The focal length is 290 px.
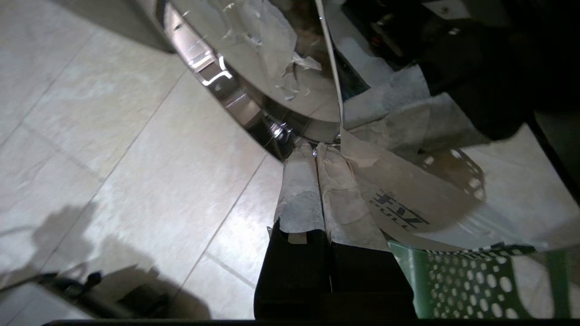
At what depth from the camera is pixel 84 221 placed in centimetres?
75.5

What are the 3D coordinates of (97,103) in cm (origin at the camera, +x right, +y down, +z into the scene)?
(-56.5, -17.4, 84.2)

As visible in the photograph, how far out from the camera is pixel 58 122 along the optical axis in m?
0.834

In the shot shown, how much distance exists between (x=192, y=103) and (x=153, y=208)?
30.2 cm

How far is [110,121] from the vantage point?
82.4cm

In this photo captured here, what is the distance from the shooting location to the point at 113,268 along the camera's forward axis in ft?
2.361

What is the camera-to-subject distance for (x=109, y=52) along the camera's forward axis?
0.886 m

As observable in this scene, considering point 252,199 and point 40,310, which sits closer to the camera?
point 40,310

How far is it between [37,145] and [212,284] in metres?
0.643

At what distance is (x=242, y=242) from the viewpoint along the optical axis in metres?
0.713

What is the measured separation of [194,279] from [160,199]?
8.61 inches

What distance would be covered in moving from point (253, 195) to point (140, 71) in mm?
511

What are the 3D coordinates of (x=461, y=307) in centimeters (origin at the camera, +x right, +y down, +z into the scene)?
(29.0, 24.7, 49.7)

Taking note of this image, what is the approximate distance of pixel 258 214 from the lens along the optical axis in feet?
2.387

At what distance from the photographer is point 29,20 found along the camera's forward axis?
940 mm

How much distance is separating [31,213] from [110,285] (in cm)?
30.5

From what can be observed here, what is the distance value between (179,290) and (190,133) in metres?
0.398

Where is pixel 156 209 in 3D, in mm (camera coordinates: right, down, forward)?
(-350, 119, 749)

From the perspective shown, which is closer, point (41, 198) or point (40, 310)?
point (40, 310)

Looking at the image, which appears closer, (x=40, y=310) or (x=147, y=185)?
(x=40, y=310)

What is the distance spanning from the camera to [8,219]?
2.522ft
